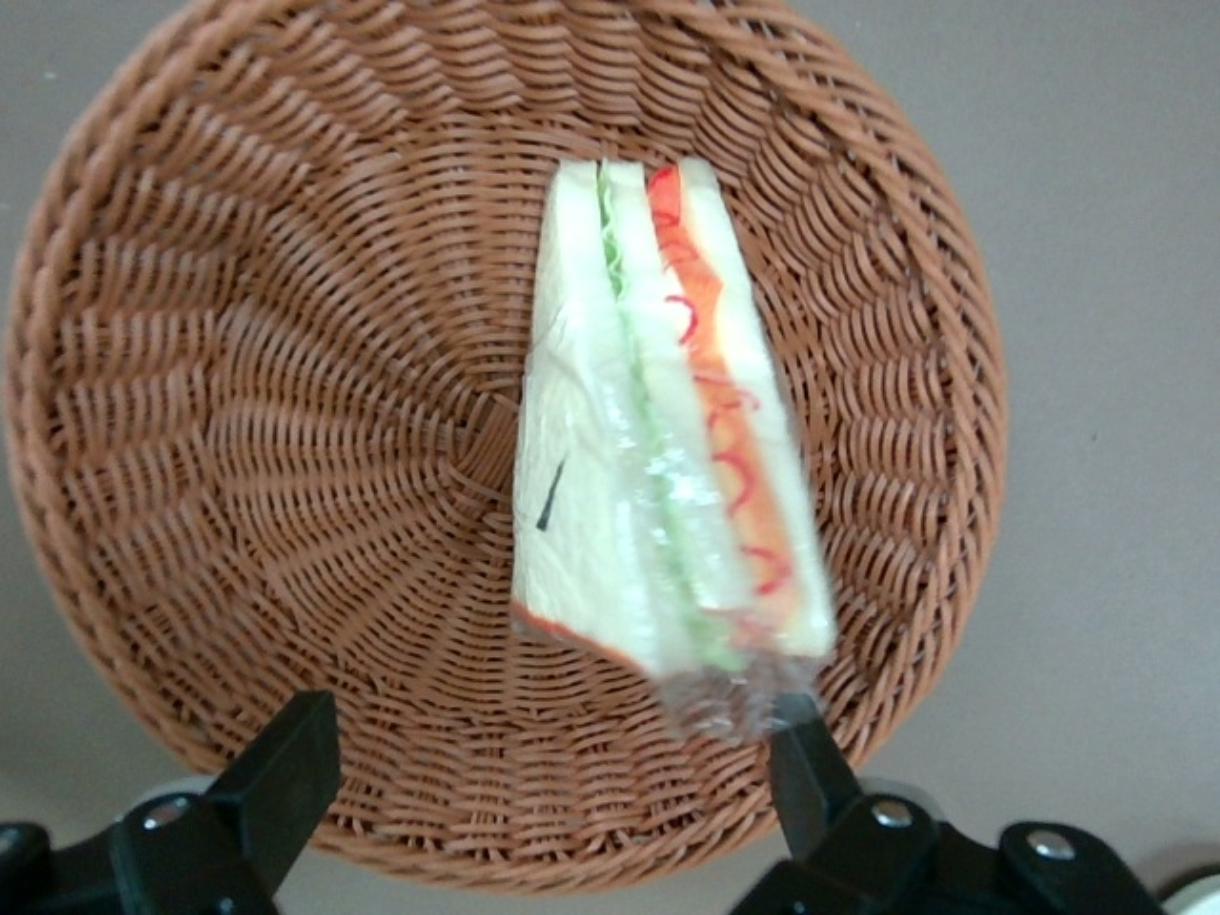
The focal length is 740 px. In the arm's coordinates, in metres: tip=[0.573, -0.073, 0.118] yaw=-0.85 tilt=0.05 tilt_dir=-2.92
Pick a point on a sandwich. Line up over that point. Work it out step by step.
Sandwich: pixel (658, 439)
Spot straight below the gripper: (586, 550)
Offset right in the picture ≈ 0.023 m
Offset up in the picture ≈ 0.057 m
Picture right, in the arm's axes = (cos(yaw), sin(yaw)) = (cos(-0.85), sin(-0.85)) = (0.660, -0.751)
Picture up, in the arm's axes = (-sin(yaw), cos(yaw)) = (0.751, 0.660)
Move = offset right × picture right + offset up × picture up = 0.023 × (0.660, -0.751) + 0.057 × (0.751, 0.660) = (0.058, 0.020) m
New position = tip + move = (0.573, -0.073) + (0.058, 0.020) = (0.631, -0.053) m
Length of the move = √(0.058² + 0.020²) = 0.061 m
Lined up to begin with (within 0.02 m)? 0.061 ≥ 0.02, so no
